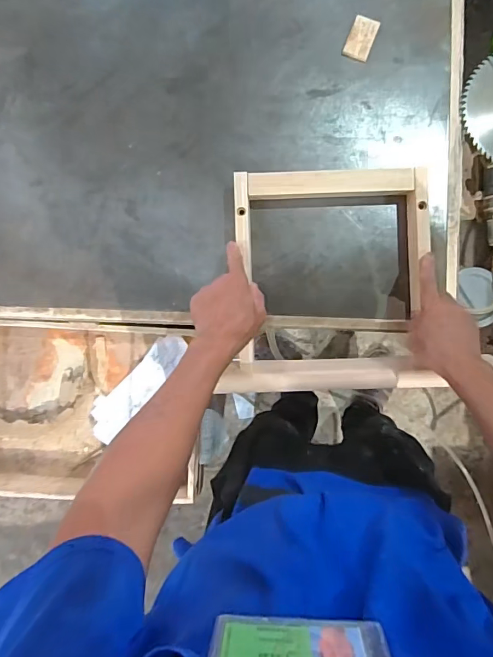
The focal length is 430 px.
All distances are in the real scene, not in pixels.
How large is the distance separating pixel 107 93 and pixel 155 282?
31.8 cm

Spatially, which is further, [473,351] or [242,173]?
[242,173]

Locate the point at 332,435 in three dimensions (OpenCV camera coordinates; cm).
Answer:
(27.0, 32.1, 138.1)

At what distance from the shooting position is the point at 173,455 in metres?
0.433

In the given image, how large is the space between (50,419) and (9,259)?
0.926ft

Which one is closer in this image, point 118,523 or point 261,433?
point 118,523

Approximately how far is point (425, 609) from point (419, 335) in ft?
1.031

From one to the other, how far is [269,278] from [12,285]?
1.336 ft

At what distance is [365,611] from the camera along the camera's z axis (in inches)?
12.35

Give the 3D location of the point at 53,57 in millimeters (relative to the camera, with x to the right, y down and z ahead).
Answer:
(-315, -444, 671)

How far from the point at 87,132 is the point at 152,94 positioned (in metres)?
0.122

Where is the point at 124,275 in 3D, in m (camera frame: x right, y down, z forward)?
(-0.194, -0.088, 0.698)

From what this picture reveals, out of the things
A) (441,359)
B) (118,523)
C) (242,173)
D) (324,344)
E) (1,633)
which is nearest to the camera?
(1,633)

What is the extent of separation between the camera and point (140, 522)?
15.34 inches

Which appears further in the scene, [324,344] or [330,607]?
[324,344]

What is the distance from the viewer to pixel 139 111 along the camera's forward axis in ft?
2.189

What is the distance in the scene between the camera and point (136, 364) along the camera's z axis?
0.787 metres

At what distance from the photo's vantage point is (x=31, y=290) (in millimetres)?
704

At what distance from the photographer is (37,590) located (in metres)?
0.314

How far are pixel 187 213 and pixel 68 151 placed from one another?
0.702 feet

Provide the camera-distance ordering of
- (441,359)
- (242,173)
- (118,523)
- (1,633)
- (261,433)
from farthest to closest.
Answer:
1. (261,433)
2. (242,173)
3. (441,359)
4. (118,523)
5. (1,633)

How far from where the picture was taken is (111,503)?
0.374m

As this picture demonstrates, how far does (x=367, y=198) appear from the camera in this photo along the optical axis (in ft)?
2.137
